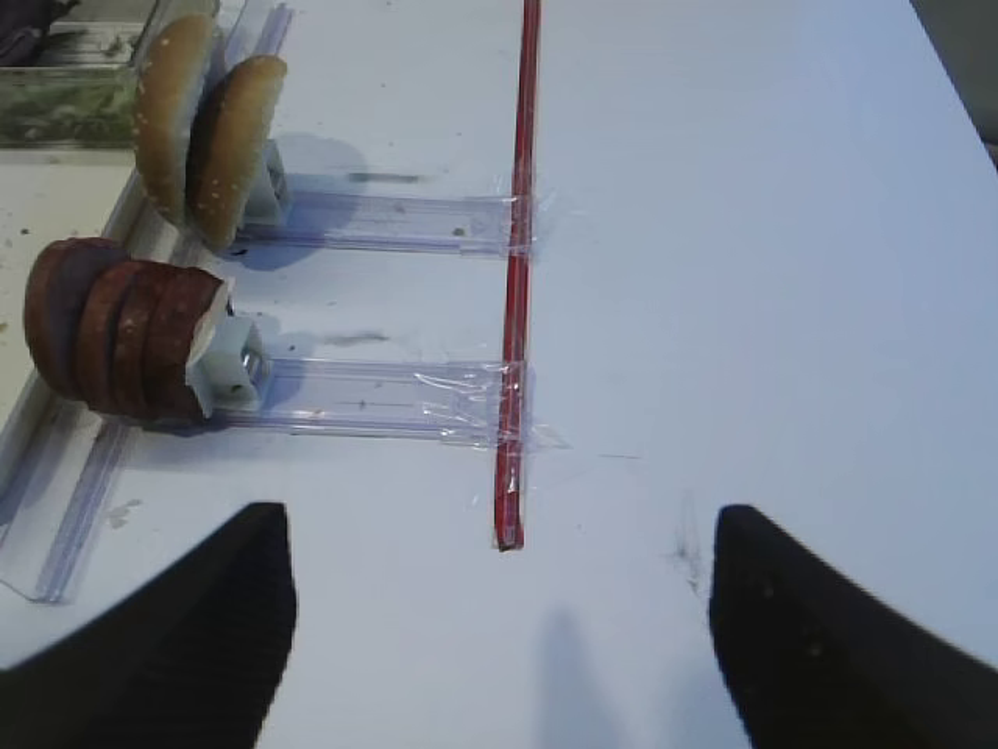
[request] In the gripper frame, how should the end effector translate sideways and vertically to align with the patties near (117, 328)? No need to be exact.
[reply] Left by 14 centimetres, down by 2 centimetres.
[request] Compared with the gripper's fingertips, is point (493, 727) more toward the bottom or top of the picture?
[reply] Bottom.
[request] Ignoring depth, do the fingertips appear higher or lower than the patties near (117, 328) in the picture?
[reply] Lower.
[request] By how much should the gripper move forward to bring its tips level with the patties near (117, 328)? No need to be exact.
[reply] 17 centimetres.
